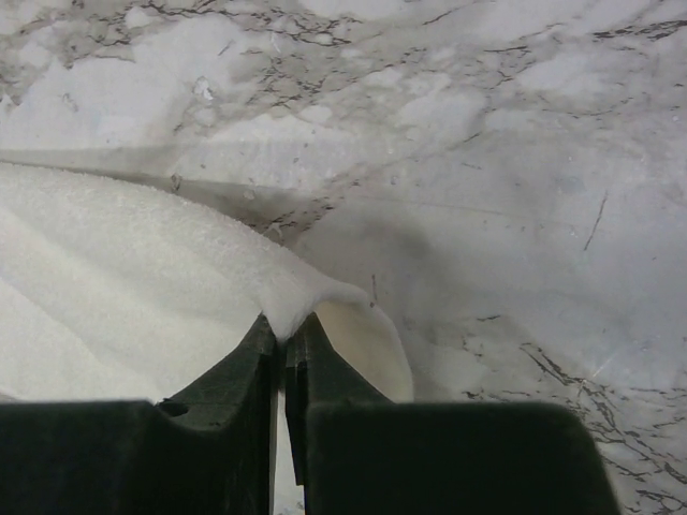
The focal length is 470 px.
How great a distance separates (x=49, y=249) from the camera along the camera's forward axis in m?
0.24

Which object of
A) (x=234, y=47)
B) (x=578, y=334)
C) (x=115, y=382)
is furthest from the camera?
(x=115, y=382)

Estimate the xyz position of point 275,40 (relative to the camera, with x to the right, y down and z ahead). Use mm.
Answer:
(-28, -90, 191)

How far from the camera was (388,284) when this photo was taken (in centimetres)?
19.2

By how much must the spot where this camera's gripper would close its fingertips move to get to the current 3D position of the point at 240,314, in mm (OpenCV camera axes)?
(-29, 7, 60)

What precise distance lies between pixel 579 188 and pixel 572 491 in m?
0.15

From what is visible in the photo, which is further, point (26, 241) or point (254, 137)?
point (26, 241)

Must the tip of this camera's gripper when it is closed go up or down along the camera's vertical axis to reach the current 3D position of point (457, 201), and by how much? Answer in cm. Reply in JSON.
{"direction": "up", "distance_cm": 4.0}

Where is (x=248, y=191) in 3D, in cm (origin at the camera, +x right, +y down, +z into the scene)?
(-4.3, -3.0, 20.7)

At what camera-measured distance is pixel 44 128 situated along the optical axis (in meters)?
0.24

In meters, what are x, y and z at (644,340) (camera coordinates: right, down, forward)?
(0.102, 0.028, 0.164)

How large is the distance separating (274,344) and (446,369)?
9.9cm

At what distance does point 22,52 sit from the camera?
0.790 feet

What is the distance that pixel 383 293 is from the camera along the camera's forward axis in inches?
7.61

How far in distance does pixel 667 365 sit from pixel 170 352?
20.7 cm

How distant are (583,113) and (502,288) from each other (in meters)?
0.07

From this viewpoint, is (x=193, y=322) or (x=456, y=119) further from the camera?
(x=193, y=322)

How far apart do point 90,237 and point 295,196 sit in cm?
11.6

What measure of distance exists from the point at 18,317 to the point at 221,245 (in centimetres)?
16.4

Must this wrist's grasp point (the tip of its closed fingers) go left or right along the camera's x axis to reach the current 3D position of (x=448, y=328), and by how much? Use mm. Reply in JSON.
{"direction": "right", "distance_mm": 58}

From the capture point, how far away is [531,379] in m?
0.18

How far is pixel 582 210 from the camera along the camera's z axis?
0.16 meters

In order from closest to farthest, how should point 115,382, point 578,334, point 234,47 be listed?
point 578,334 < point 234,47 < point 115,382

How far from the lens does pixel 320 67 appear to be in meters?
0.19

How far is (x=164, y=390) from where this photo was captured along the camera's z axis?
0.23 metres

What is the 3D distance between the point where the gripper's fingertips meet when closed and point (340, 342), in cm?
5.2

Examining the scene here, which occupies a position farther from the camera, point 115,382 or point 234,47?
point 115,382
